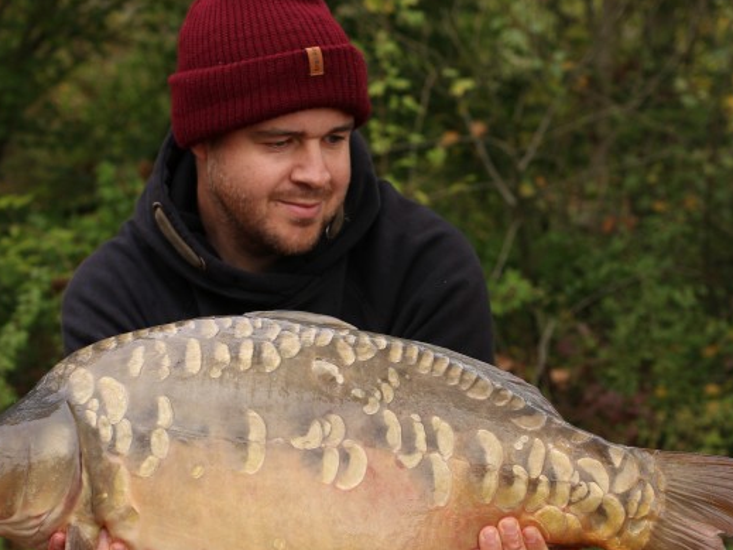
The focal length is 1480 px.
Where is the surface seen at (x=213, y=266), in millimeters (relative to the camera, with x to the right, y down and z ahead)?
(-230, -13, 2235)

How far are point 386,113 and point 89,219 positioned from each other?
47.8 inches

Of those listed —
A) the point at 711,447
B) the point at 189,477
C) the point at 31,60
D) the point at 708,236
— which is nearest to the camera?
the point at 189,477

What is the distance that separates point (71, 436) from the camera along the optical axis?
1763 millimetres

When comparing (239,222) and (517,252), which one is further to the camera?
(517,252)

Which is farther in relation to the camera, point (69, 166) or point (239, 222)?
point (69, 166)

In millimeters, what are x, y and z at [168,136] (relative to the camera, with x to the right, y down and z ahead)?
(-330, -231, 2476)

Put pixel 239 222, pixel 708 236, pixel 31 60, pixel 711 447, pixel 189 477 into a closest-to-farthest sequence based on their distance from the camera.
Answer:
pixel 189 477 → pixel 239 222 → pixel 711 447 → pixel 708 236 → pixel 31 60

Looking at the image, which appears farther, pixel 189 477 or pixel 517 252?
pixel 517 252

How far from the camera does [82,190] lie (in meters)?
7.25

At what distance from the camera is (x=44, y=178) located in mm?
7423

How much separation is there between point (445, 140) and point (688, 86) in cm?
140

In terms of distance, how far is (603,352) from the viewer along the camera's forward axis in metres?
5.03

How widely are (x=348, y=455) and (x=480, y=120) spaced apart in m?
4.14

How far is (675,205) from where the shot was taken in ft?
19.1

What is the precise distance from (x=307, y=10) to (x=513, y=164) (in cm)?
323

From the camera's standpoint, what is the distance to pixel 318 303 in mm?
2309

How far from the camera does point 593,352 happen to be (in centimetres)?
512

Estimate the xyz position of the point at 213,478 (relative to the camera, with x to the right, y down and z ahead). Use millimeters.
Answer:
(-181, 242, 1756)

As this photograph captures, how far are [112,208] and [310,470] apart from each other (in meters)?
3.31

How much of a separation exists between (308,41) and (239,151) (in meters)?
0.19

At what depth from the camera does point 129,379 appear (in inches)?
70.6

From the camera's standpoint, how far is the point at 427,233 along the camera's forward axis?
2.40 meters
